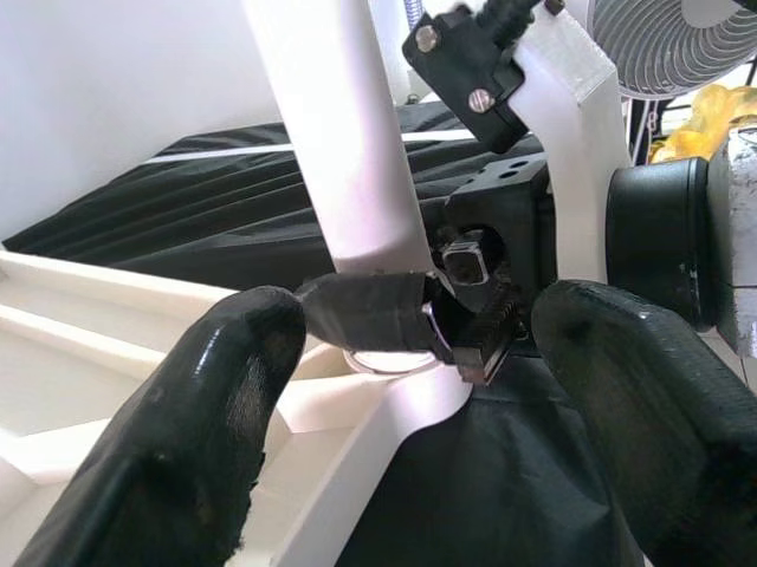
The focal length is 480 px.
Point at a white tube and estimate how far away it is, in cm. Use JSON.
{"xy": [319, 47], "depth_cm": 12.2}
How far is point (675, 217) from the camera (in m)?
0.107
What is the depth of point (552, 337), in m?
0.094
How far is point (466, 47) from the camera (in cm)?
10.8
